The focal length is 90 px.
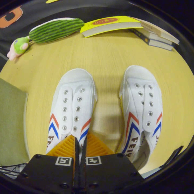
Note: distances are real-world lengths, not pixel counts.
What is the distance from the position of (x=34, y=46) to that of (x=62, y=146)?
0.633 meters

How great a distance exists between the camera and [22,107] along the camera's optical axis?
0.174 m

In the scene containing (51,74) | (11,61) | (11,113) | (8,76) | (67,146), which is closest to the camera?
(67,146)

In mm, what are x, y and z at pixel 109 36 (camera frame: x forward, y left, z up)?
(287, -76, 301)

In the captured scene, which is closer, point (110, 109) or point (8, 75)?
point (110, 109)

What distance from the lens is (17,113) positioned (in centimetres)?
14.7

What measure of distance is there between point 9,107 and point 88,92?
0.639ft

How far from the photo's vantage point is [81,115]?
0.133 metres

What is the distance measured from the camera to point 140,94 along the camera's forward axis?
0.472 feet

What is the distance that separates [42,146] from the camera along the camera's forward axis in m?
0.144

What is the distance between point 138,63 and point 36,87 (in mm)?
314

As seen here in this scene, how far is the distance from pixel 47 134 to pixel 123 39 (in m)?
0.453

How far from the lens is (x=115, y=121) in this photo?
0.164m

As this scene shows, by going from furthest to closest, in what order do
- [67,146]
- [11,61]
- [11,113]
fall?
1. [11,61]
2. [11,113]
3. [67,146]

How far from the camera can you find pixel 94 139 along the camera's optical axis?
4.58 inches

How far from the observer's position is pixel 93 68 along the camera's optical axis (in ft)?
0.711

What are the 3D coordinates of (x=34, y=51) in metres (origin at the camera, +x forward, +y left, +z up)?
(0.318, 0.322, 0.296)

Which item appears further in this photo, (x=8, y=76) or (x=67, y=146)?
(x=8, y=76)

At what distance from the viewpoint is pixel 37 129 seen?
163mm

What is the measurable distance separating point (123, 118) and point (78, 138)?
0.099 metres

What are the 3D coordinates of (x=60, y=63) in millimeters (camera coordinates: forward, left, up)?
(238, 109, 122)

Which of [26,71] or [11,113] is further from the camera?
[26,71]

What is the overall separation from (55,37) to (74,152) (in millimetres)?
482
